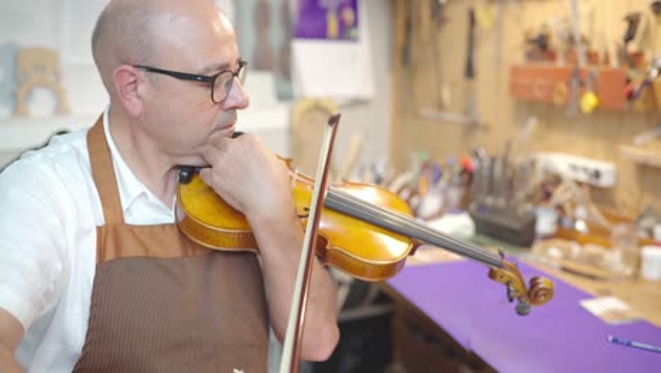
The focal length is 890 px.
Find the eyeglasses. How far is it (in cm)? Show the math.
Position in the image: (213, 81)
Edges: (133, 65), (243, 82)
Size in the image = √((243 − 133)² + (82 − 65)²) = 111 px
True size ≈ 15.3 cm
Distance from the camera = focal length × true size ÷ size in the image = 890 × 15.3 ÷ 111 = 122.7 cm
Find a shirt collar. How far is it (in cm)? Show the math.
Position in the image: (123, 171)
Edges: (103, 112), (134, 201)
Size in the image = √((134 − 103)² + (201 − 112)²) = 94 px
True size ≈ 12.7 cm
Distance from the camera = focal length × true size ÷ size in the image = 890 × 12.7 ÷ 94 = 120.2 cm
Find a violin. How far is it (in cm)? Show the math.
Position in the image: (348, 233)
Edges: (178, 197), (551, 284)
Size in the image = √((551 − 178)² + (284 − 197)²) = 383 px
True size ≈ 53.4 cm
Distance from the camera = focal length × true size ÷ size in the image = 890 × 53.4 ÷ 383 = 124.1 cm
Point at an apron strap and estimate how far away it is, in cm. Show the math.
Position in the image: (105, 174)
Edges: (96, 120), (115, 223)
Size in the image = √((115 − 96)² + (223 − 120)²) = 105 px
True size ≈ 14.0 cm
Distance from the camera = focal length × true size ÷ size in the image = 890 × 14.0 ÷ 105 = 118.7 cm
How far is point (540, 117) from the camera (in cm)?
187.9
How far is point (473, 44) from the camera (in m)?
2.071
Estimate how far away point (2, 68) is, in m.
1.840
